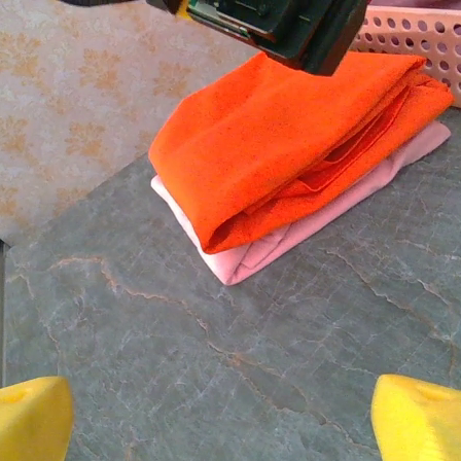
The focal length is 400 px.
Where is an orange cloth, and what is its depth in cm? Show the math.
Position in the image: (260, 148)
Opposite edges: (176, 200), (413, 55)
Size in the image = sqrt((413 - 176)^2 + (200 - 55)^2) = 278 px
True size ≈ 19.4 cm
Distance = focal length * true size / size in the image = 400 * 19.4 / 278 = 27.9 cm
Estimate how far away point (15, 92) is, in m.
0.477
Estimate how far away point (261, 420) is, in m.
0.230
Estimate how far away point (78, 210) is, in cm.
49.3
